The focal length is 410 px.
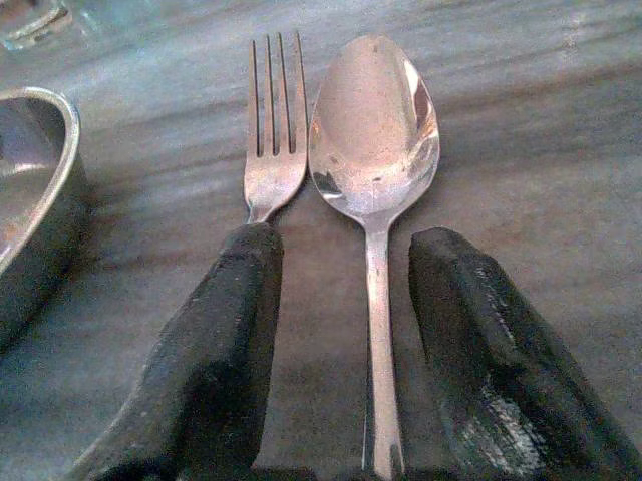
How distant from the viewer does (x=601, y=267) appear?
0.085 meters

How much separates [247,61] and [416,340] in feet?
0.450

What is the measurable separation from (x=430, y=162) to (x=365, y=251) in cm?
3.7

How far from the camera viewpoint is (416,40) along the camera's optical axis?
0.477 ft

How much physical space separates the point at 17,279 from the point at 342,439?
0.098 meters

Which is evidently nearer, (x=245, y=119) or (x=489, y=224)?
(x=489, y=224)

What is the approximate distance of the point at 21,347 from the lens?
11.2cm

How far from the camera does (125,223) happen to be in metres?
0.132

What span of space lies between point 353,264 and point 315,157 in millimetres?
50

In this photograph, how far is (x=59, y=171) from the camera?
0.394 feet

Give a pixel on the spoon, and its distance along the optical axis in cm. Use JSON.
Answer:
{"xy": [373, 150], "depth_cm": 13.3}

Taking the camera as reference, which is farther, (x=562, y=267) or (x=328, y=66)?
(x=328, y=66)

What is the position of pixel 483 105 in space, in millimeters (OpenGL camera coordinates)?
(50, 39, -123)

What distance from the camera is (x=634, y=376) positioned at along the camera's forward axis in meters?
0.071

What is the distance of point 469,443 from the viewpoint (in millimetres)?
68

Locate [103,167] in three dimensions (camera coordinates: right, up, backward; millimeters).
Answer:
(-83, 26, -155)

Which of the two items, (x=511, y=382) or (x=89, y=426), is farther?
(x=89, y=426)

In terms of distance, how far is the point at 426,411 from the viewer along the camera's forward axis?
3.39 inches
